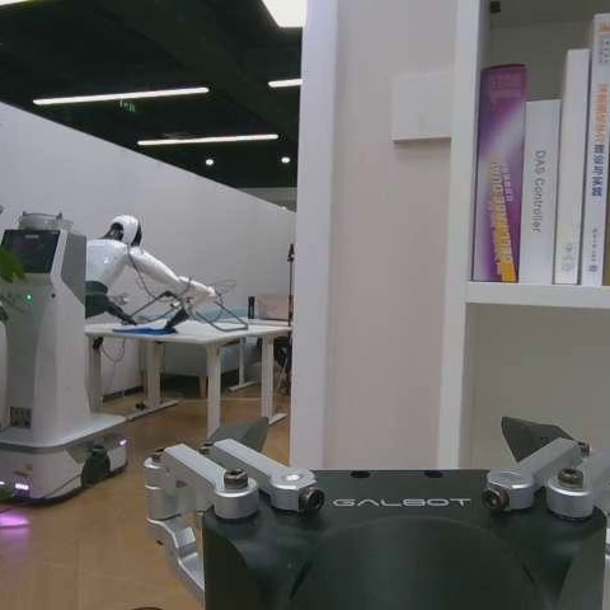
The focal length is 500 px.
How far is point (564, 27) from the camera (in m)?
0.61
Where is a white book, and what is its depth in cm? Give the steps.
Location: (538, 234)
Endpoints: (522, 190), (555, 192)
Size in pixels = √((555 − 522)² + (192 − 190)²) = 33 px
Actual size ≈ 2.9 cm
Distance = focal length × actual size / size in pixels = 500 × 2.9 / 33 = 43.9 cm
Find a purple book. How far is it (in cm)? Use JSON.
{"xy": [503, 83], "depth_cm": 46.7}
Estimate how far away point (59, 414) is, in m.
2.31
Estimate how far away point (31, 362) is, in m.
2.27
